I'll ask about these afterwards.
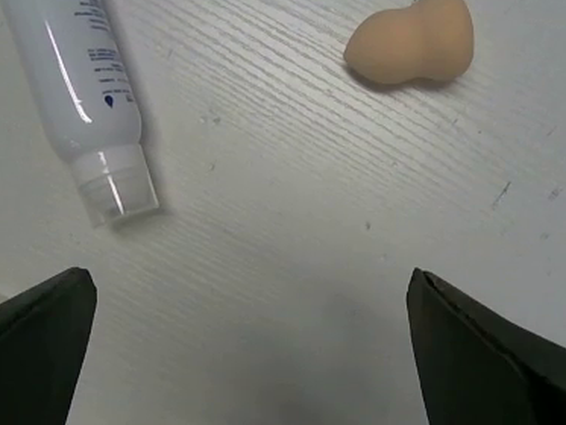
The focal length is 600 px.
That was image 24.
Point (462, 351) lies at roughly 11 cm from the camera.
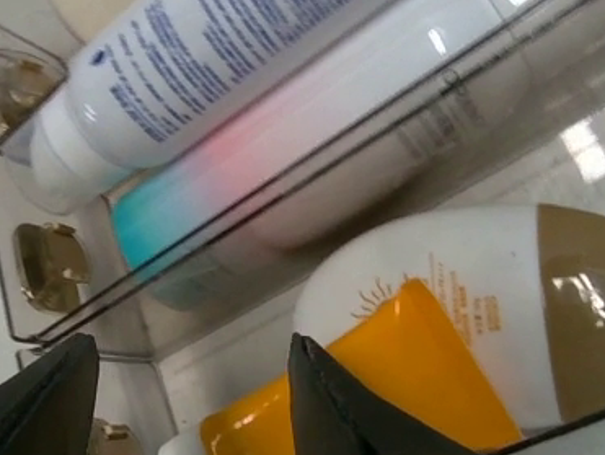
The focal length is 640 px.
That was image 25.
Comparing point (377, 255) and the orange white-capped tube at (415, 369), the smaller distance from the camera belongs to the orange white-capped tube at (415, 369).
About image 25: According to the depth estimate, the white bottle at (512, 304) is 16 cm from the camera.
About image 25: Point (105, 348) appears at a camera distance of 21 cm.
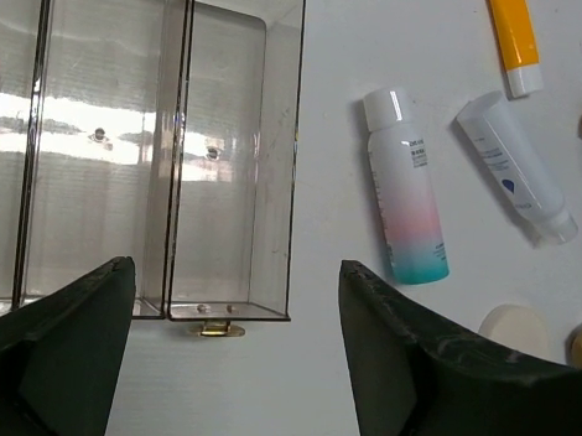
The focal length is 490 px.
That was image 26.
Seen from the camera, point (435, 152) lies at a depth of 46 cm.
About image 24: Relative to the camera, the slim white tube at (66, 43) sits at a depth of 26 cm.
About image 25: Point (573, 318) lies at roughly 16 cm from the camera.
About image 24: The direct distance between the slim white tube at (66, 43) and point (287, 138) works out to 11 cm.
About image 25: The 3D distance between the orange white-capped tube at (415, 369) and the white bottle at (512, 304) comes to 3 cm.
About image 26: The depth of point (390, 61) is 44 cm.
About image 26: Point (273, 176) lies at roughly 35 cm from the camera.
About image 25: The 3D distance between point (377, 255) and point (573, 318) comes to 5 cm.
